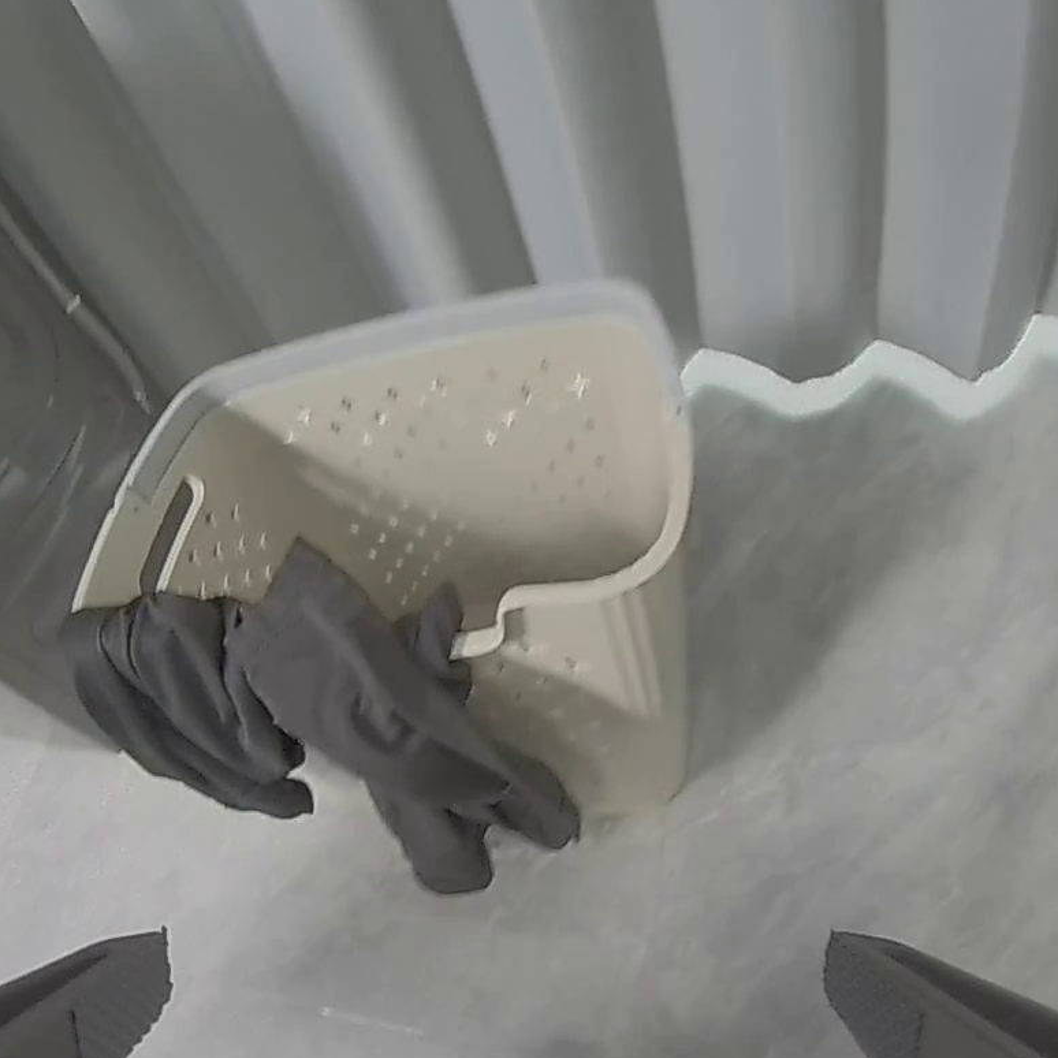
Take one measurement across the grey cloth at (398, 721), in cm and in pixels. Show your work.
Actual size ~ 26.5 cm
Opposite edges: (123, 607), (562, 790)
Size in the image = sqrt((562 - 123)**2 + (790 - 607)**2) = 476 px
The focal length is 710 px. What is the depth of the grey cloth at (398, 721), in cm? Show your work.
Distance = focal length * actual size / size in the image = 710 * 26.5 / 476 = 39.5 cm
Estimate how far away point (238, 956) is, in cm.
60.8
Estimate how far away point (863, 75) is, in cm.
51.2
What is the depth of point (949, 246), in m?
0.610
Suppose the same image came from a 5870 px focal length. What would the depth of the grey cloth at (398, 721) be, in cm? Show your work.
Distance = focal length * actual size / size in the image = 5870 * 26.5 / 476 = 326.8 cm
